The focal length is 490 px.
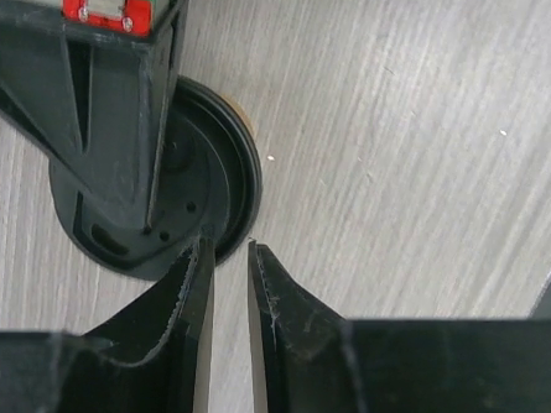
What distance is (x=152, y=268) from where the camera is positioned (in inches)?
7.71

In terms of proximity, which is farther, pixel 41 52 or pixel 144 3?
pixel 41 52

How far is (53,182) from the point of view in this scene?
18.6 centimetres

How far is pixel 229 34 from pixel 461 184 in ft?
0.500

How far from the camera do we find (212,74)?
268 millimetres

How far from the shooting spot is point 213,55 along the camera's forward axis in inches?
10.40

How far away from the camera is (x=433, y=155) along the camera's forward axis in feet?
0.894

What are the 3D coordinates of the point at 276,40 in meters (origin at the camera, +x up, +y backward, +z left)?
(0.089, -0.259, 0.000)

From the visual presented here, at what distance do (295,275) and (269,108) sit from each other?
0.340 ft

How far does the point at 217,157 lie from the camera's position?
7.03 inches

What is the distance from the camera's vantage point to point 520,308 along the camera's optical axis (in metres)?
0.298

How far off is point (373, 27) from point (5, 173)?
9.44 inches

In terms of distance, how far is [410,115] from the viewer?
267mm

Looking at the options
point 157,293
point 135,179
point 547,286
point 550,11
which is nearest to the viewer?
point 157,293

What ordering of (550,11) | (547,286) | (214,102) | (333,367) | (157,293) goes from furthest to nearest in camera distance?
(547,286) → (550,11) → (214,102) → (157,293) → (333,367)

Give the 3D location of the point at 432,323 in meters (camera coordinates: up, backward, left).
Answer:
(-0.008, -0.036, -0.011)

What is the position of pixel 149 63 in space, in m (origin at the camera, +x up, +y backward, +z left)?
(0.036, -0.119, 0.032)

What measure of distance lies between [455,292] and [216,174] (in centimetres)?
18.5

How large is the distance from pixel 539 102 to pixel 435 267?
0.106 m

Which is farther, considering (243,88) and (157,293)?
(243,88)

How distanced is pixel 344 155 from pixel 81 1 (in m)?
0.194

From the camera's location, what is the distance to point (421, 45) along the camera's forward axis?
0.834 feet
